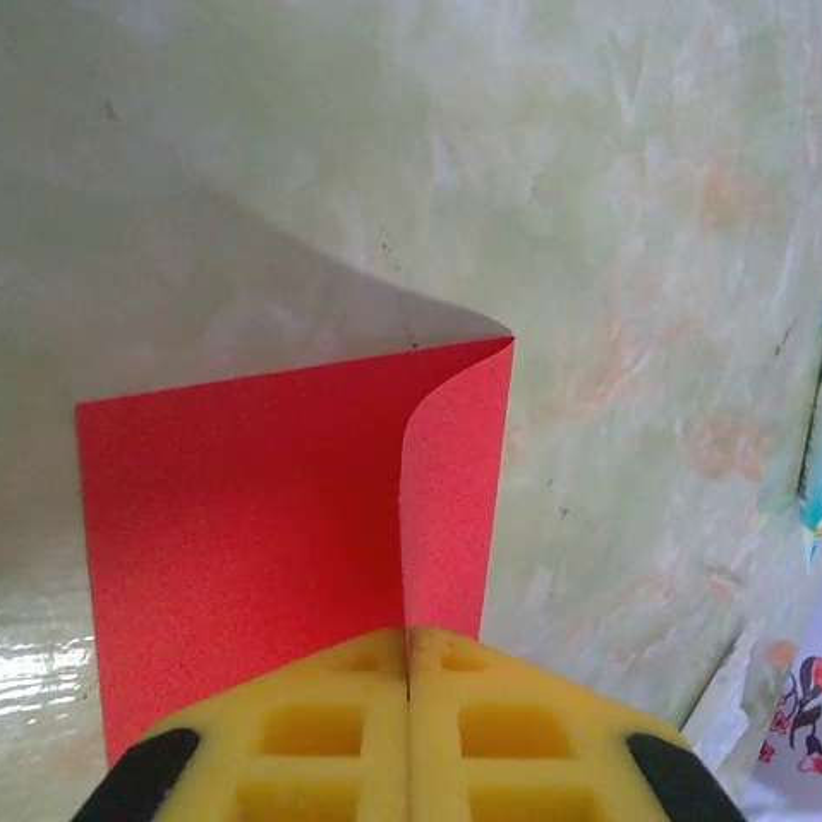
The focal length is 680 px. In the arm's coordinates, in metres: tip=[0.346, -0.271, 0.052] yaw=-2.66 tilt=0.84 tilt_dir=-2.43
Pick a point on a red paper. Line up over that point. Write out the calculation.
Red paper: pixel (261, 508)
Spot straight below the gripper: (262, 532)
Gap right in the image ≈ 0.001 m
Gap up in the image ≈ 0.004 m
Image right, in the arm's axes = (cos(yaw), sin(yaw)) = (cos(-2.66), sin(-2.66)) = (-0.886, -0.463)
Image up, in the arm's axes = (-sin(yaw), cos(yaw)) = (0.463, -0.886)
Move = gap right × image right + gap up × image up = 0.001 × (-0.886, -0.463) + 0.004 × (0.463, -0.886) = (0.001, -0.004) m
Goal = tip + move = (0.346, -0.271) + (0.001, -0.004) = (0.347, -0.275) m
Length of the move = √(0.001² + (-0.004)²) = 0.004 m
Lined up before moving (within 0.02 m)? 0.004 < 0.02, so yes
